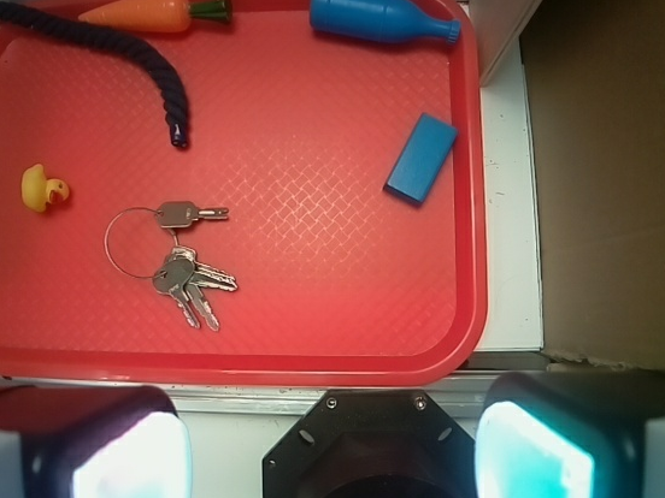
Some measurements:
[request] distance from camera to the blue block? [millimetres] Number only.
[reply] 289
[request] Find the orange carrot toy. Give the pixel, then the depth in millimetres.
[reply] x=153, y=11, 296 mm
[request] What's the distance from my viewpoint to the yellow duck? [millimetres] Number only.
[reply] 282
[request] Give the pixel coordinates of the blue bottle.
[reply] x=376, y=13
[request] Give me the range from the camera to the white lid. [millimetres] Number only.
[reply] not in frame
